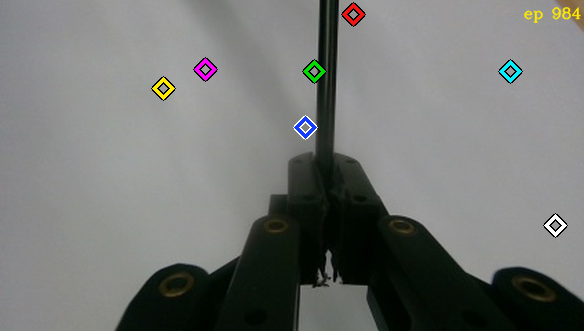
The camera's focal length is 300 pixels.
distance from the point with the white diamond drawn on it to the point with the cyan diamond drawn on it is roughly 13 cm
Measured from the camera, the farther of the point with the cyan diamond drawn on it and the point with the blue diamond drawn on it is the point with the cyan diamond drawn on it.
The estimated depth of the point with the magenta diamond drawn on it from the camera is 20 cm.
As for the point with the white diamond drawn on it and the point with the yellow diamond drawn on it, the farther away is the point with the white diamond drawn on it.
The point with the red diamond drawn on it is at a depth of 24 cm.
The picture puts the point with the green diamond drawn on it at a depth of 22 cm.
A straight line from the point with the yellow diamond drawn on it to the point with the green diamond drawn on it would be 10 cm long.
